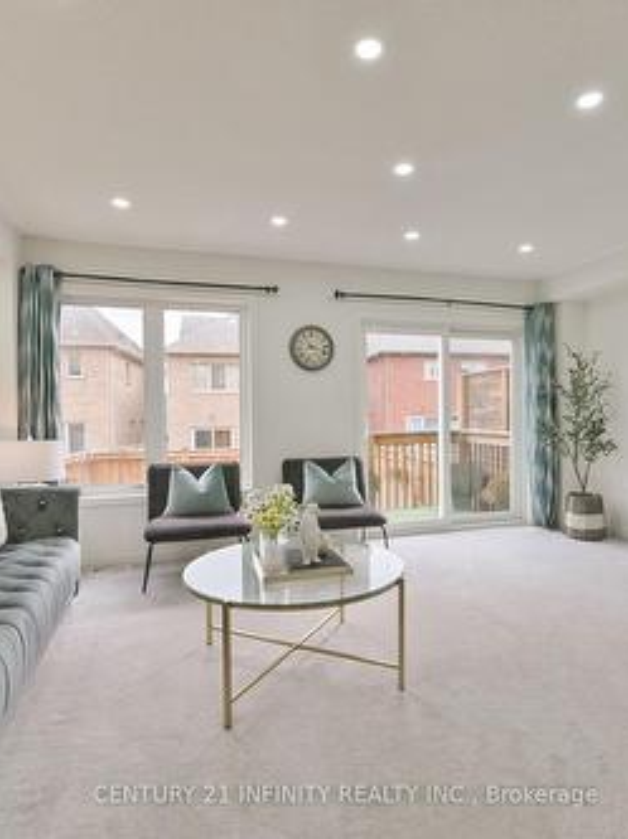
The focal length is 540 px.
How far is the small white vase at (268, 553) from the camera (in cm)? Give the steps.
Endpoints: (266, 530), (275, 575)
True size: about 21.0 cm
Size in pixels = sqrt((275 - 266)^2 + (575 - 530)^2) = 46 px
Depth = focal length * true size / size in pixels = 540 * 21.0 / 46 = 246.5 cm
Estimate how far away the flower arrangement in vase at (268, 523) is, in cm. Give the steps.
Endpoints: (265, 486), (286, 569)
True size: about 39.7 cm
Size in pixels = sqrt((286 - 265)^2 + (569 - 486)^2) = 86 px
Depth = focal length * true size / size in pixels = 540 * 39.7 / 86 = 249.3 cm
